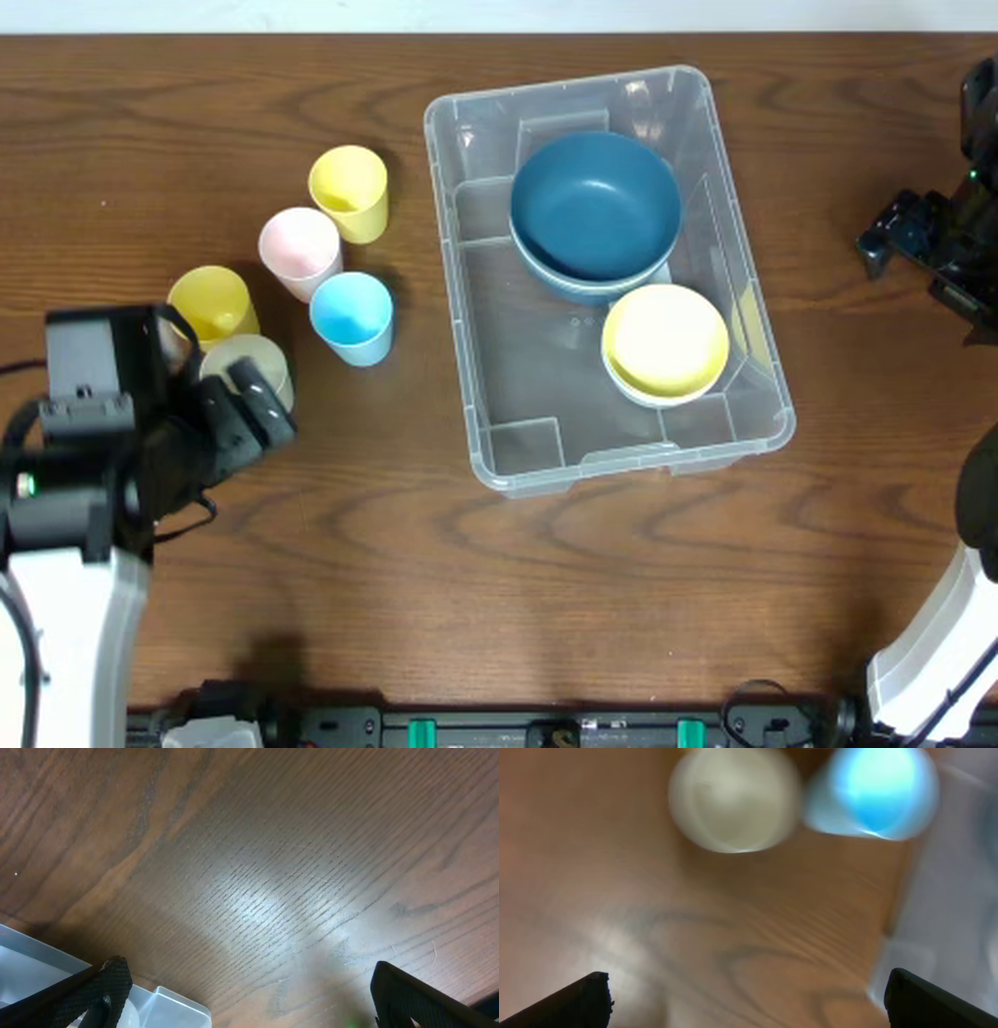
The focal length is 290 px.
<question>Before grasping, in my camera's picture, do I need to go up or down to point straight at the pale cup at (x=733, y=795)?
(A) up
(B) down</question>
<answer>(A)</answer>
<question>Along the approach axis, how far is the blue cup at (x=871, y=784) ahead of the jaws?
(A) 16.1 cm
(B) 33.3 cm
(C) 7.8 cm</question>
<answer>(A)</answer>
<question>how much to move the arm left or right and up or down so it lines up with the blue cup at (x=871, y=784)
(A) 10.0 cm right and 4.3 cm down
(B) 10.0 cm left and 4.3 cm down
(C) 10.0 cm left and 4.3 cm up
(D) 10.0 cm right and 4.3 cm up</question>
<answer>(D)</answer>
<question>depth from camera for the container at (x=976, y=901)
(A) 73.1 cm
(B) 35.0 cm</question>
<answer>(B)</answer>
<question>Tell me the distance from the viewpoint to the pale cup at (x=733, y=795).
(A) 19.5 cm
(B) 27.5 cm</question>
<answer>(B)</answer>
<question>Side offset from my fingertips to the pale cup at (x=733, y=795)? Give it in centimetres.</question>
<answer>0.9 cm left</answer>
